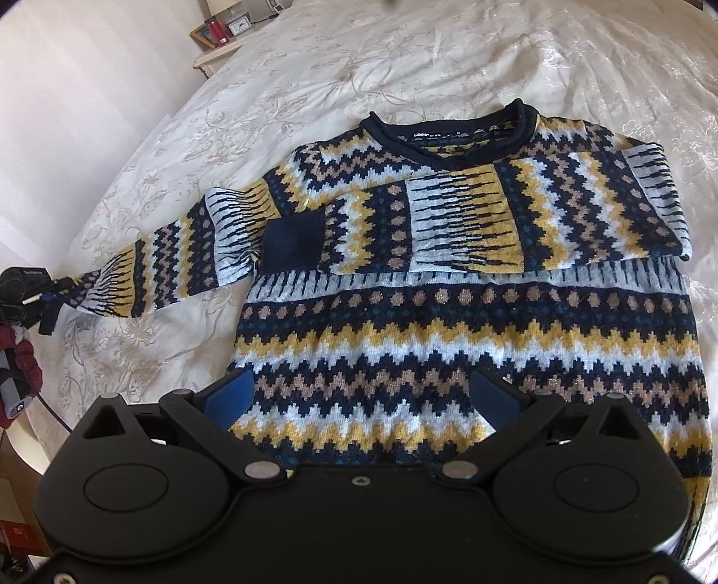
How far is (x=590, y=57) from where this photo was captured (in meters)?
0.337

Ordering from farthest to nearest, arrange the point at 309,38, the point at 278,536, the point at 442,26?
the point at 309,38
the point at 442,26
the point at 278,536

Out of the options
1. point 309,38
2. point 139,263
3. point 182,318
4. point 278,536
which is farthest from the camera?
point 309,38

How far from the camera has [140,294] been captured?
1.149 feet

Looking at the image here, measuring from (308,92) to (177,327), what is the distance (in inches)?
15.75

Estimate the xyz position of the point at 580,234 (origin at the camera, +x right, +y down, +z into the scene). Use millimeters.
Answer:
(175, -49, 227)

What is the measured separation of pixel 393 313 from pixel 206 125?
541 millimetres

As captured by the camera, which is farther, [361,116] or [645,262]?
[361,116]

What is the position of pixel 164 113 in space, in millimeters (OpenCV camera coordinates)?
(-956, -868, 1220)

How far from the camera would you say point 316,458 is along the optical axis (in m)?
0.210

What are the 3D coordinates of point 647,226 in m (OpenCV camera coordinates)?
(0.240, -0.058, 0.202)

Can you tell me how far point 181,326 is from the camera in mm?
317

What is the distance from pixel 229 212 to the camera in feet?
1.124

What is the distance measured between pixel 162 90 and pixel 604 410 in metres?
1.817

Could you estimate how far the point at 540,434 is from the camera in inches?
2.64

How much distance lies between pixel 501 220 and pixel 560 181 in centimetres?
7.7

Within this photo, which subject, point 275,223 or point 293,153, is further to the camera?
point 293,153

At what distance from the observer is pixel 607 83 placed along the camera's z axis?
295 millimetres

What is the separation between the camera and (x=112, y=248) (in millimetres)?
410

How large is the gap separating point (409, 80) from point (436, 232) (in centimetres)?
28.1

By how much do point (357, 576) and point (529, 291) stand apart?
226mm

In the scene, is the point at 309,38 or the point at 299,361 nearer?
the point at 299,361

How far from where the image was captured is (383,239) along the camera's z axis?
0.281 meters
